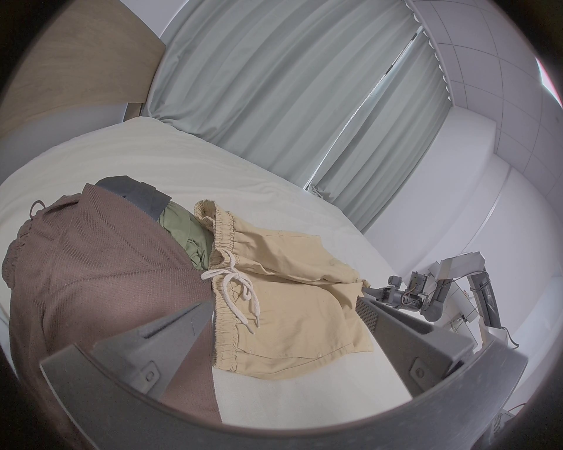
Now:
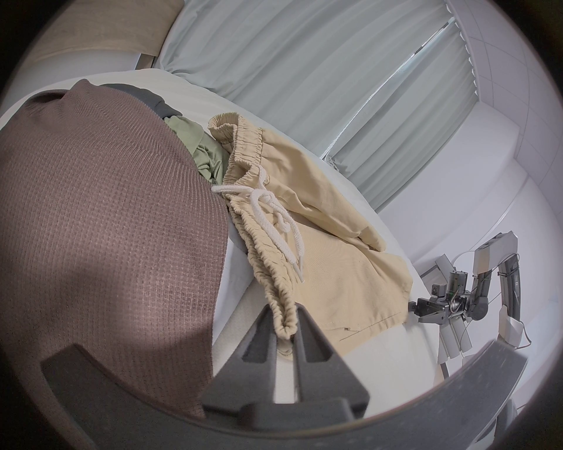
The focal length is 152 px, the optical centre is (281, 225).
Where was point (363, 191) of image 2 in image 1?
[349, 213]
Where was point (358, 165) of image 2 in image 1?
[341, 189]
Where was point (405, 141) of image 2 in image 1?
[383, 160]
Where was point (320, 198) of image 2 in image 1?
[278, 266]
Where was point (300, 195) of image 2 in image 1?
[264, 265]
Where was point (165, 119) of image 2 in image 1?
[161, 217]
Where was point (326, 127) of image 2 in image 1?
[306, 160]
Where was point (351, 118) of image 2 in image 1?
[329, 148]
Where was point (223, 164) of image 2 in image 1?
[207, 250]
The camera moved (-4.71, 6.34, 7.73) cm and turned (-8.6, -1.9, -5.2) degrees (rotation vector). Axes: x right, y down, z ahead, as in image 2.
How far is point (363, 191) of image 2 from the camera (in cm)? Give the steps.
In image 1: (349, 213)
Lens distortion: too large to triangulate
Estimated depth ≈ 166.7 cm
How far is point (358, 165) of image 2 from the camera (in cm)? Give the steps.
In image 1: (341, 189)
Lens distortion: too large to triangulate
Estimated depth ≈ 140.1 cm
